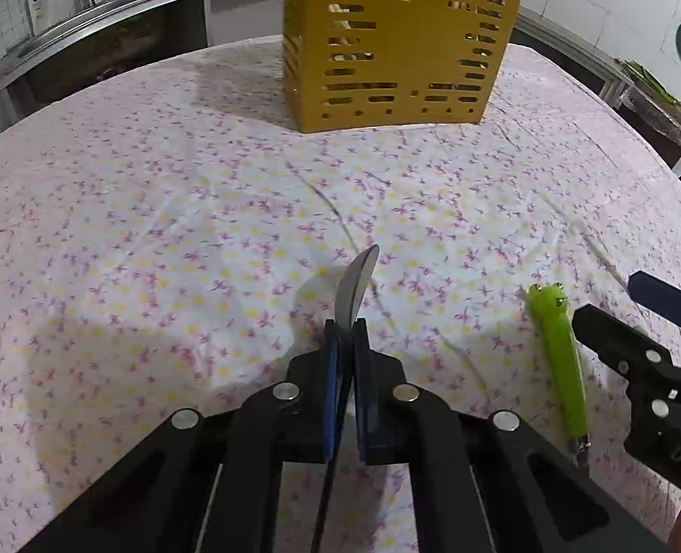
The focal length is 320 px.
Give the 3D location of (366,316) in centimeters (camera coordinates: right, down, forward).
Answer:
(1.1, 1.7, 13.5)

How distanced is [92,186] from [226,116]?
0.345ft

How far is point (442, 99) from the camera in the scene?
202 mm

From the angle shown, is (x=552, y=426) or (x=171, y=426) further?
(x=552, y=426)

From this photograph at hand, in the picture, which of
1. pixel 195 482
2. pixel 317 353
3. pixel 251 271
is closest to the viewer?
pixel 195 482

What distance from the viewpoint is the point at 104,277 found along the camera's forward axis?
0.128m

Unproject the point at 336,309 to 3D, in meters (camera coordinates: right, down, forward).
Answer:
(-0.002, 0.013, 0.127)

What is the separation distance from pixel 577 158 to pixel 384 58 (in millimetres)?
206

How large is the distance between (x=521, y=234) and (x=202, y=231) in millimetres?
174

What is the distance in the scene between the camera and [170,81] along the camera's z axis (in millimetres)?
223

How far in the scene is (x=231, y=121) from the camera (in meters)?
0.196

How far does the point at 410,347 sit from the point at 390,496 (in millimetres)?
62

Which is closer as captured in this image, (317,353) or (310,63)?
(317,353)

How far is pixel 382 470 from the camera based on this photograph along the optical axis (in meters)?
0.104

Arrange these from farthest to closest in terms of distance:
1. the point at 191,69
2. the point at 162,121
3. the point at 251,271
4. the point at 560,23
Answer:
the point at 560,23
the point at 191,69
the point at 162,121
the point at 251,271

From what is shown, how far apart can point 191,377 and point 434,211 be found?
0.145m

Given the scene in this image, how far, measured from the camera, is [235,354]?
0.397ft

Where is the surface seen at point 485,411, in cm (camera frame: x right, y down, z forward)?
(5.9, 5.7, 11.6)

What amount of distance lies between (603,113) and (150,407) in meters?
0.580

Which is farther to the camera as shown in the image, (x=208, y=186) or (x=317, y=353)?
(x=208, y=186)

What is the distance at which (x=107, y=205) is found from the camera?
0.489 feet

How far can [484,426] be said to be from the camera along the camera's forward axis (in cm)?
7.0

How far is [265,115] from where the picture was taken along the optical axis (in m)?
0.201
